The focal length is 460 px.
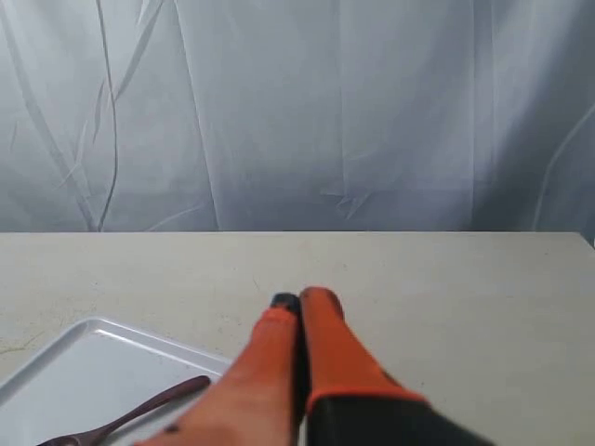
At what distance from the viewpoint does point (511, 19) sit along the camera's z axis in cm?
65.8

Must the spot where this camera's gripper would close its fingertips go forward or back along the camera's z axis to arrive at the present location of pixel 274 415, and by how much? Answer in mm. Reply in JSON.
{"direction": "back", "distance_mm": 54}

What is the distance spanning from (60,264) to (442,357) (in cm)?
55.4

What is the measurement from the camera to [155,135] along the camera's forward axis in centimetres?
81.2

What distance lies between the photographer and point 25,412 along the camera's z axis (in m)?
0.466

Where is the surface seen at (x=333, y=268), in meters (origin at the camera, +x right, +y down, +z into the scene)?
(0.053, 0.092, 0.654)

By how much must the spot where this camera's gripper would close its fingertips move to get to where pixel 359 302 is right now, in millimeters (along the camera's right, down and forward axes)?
(79, 92, 469)

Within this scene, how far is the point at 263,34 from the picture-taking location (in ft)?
2.303

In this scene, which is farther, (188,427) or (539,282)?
(539,282)

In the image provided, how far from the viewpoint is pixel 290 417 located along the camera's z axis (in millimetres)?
68

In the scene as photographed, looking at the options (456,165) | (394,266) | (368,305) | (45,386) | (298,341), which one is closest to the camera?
(298,341)

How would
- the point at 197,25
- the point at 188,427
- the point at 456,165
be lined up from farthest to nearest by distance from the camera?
the point at 456,165 > the point at 197,25 > the point at 188,427

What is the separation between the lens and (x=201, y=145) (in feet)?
2.665

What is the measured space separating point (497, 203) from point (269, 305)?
1.533 ft

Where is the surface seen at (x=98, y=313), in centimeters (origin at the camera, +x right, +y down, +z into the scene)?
(-25.6, 14.1, 59.5)

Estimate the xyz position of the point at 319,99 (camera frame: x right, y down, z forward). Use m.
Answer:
(0.037, -0.171, 0.748)

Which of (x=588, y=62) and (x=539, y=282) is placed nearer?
(x=539, y=282)

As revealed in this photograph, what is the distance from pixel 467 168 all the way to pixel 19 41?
77.3cm

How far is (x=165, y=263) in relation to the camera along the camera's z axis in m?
0.692

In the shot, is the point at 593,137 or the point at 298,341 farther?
the point at 593,137

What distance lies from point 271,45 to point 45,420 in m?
0.564

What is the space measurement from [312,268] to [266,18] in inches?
14.94

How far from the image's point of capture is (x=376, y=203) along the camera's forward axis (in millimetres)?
841

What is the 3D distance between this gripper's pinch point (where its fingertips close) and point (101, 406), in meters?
0.435

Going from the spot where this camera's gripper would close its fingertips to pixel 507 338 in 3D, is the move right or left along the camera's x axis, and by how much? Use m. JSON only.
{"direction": "right", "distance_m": 0.236}

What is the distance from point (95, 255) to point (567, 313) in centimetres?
65.6

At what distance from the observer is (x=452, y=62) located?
0.698 m
